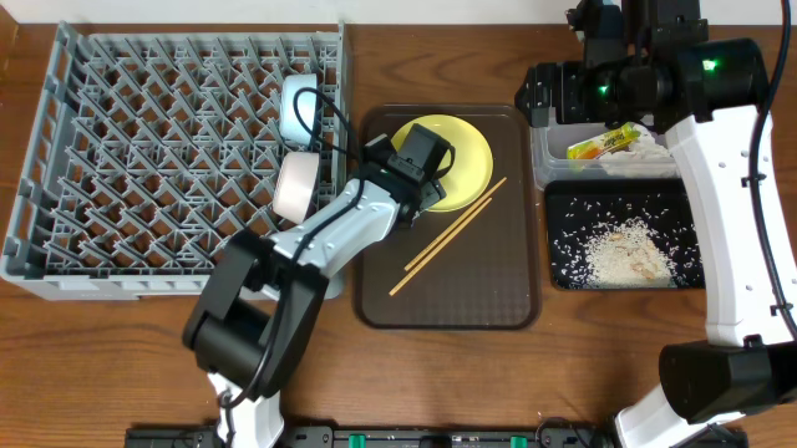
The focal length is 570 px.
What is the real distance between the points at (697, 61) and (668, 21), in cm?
6.8
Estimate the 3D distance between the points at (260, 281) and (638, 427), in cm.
44.4
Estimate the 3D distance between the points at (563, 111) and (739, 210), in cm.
22.5
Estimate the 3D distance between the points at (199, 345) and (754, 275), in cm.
44.3
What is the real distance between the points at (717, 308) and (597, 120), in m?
0.252
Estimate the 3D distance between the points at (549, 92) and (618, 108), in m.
0.080
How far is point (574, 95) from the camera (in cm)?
60.5
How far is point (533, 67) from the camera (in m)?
0.612
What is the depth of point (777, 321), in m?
0.410
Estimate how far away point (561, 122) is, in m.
0.611
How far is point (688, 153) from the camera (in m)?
0.454
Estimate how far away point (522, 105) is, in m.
0.670
